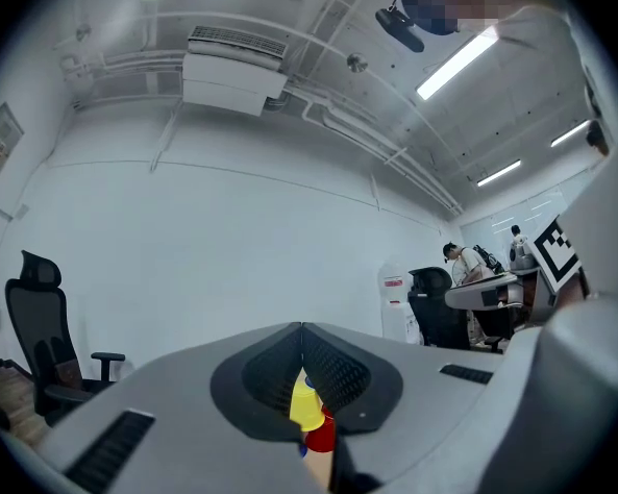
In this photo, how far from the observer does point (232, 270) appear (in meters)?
1.05

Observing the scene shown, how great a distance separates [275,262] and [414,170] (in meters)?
2.74

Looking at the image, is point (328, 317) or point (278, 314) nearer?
point (278, 314)

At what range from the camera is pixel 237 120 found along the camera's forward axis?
144.3cm

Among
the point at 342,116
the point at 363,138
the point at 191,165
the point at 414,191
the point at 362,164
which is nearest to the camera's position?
the point at 191,165

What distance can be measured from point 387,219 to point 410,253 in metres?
0.68

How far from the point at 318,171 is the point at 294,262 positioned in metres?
1.17

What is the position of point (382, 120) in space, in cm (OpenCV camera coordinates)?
(128.6, -217.4, 211.6)

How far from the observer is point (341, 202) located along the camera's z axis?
1.79 m

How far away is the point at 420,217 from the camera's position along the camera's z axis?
2877 mm

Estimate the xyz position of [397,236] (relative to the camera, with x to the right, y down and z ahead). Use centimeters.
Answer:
(134.0, -16.3, 219.6)

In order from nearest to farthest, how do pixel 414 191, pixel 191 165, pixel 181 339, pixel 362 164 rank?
1. pixel 181 339
2. pixel 191 165
3. pixel 362 164
4. pixel 414 191

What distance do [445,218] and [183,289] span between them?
6010 millimetres

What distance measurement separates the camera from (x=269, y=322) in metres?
1.06

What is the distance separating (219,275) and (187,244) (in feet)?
1.08

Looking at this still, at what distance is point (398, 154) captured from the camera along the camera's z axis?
186.1cm

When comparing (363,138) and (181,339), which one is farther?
(363,138)

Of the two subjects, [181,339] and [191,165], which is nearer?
[181,339]

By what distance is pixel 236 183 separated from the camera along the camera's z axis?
1.25m

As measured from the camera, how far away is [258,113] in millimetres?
1333

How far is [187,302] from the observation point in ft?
2.77

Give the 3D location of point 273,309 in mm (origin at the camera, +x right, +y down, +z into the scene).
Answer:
(-263, 465, 1112)

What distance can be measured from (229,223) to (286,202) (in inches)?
21.70
